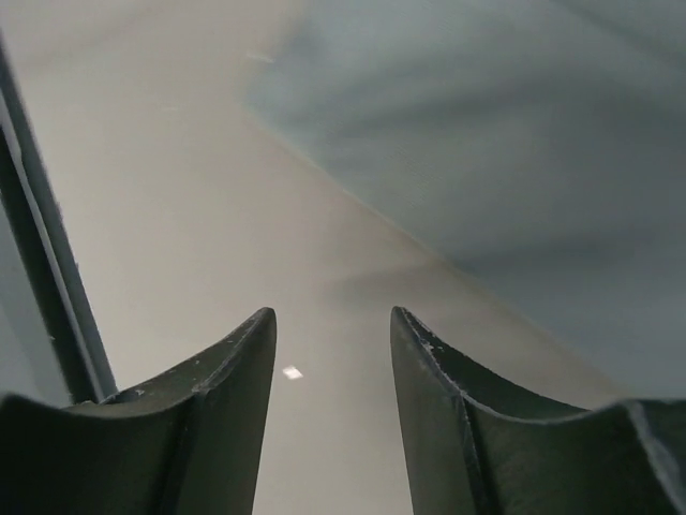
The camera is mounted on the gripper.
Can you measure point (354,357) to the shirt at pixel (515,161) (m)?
0.104 m
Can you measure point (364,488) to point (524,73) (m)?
0.190 m
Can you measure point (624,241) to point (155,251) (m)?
0.205 m
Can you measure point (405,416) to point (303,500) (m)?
0.132 m
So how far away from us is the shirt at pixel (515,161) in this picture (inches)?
5.8 in
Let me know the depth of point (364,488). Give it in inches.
7.9 in
